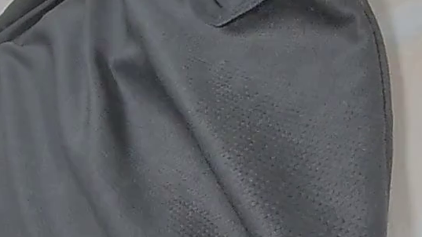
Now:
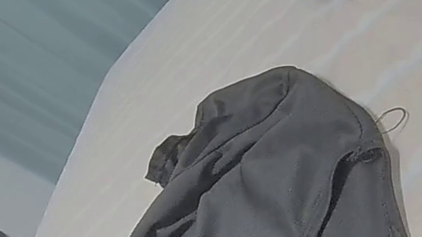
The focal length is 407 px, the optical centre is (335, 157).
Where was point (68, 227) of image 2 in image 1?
[2, 5]
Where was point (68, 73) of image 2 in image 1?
out of view
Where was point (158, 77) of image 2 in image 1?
out of view
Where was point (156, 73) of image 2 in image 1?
out of view
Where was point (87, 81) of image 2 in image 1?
out of view
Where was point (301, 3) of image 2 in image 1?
out of view
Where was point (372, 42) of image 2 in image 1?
out of view
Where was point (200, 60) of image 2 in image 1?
out of view
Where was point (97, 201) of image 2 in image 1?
out of view
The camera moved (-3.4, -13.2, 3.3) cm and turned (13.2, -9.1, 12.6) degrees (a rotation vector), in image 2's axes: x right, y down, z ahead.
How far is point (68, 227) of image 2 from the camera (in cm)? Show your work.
Match in image 1: (2, 5)
Lens distortion: too large to triangulate
Estimated depth ≈ 68.1 cm
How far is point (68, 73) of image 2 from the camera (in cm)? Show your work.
Match in image 1: out of view, so can't triangulate
Estimated depth ≈ 177.1 cm
